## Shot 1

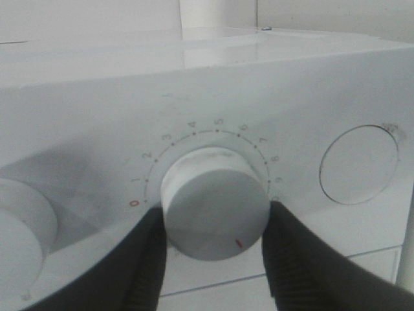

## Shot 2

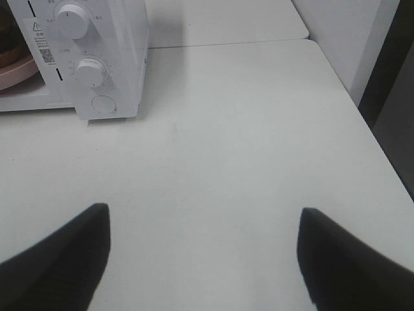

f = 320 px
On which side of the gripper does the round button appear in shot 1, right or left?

right

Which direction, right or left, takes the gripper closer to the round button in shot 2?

left

